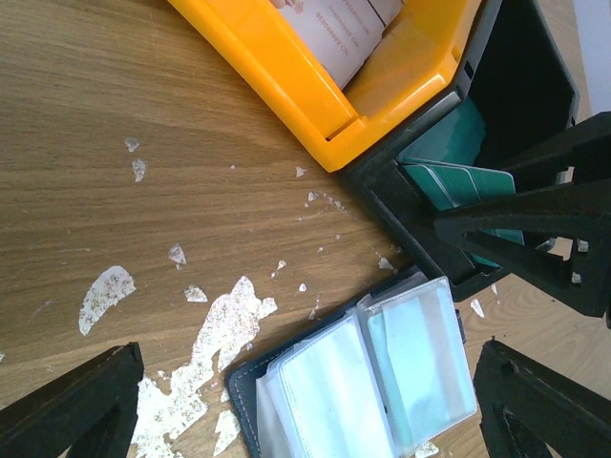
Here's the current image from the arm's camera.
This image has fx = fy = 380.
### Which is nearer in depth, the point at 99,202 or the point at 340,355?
the point at 99,202

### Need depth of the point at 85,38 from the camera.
around 14.8 cm

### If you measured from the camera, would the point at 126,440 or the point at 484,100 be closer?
the point at 126,440

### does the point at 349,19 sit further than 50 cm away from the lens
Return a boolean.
false

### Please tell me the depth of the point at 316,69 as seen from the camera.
around 15.8 cm

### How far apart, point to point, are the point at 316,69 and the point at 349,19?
around 8.2 cm

